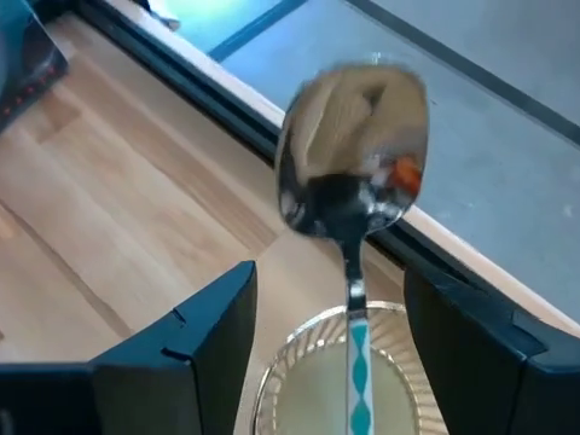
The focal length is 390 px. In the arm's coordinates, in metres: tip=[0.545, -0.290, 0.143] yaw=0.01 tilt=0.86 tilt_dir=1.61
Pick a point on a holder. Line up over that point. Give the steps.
Holder: at (317, 387)
Spot straight below the gripper: (328, 364)
Gap right in the image ~ -0.007 m
Gap up in the image ~ -0.013 m
Image right, in the arm's axes = (cos(yaw), sin(yaw)) = (cos(0.01), sin(0.01)) = (1.000, 0.010)
Image up, in the arm's axes = (-sin(yaw), cos(yaw)) = (-0.010, 1.000)
Move = gap right * image right + gap up * image up = -0.007 * (1.000, 0.010) + (-0.013) * (-0.010, 1.000) = (-0.007, -0.013) m
Target = tip + move = (0.545, -0.290) + (-0.007, -0.013) = (0.538, -0.303) m
Distance to move = sqrt((-0.007)**2 + (-0.013)**2) = 0.015 m
Already lined up (within 0.02 m)? 0.015 < 0.02, so yes
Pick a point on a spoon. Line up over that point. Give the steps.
Spoon: at (349, 192)
Spot straight below the gripper: (328, 364)
Gap right in the image ~ 0.005 m
Gap up in the image ~ 0.036 m
Image right, in the arm's axes = (cos(yaw), sin(yaw)) = (cos(0.01), sin(0.01)) = (1.000, 0.010)
Image up, in the arm's axes = (-sin(yaw), cos(yaw)) = (-0.010, 1.000)
Move = gap right * image right + gap up * image up = 0.005 * (1.000, 0.010) + 0.036 * (-0.010, 1.000) = (0.005, 0.036) m
Target = tip + move = (0.545, -0.290) + (0.005, 0.036) = (0.550, -0.254) m
Distance to move = sqrt(0.005**2 + 0.036**2) = 0.036 m
Already lined up (within 0.02 m)? 0.036 >= 0.02, so no
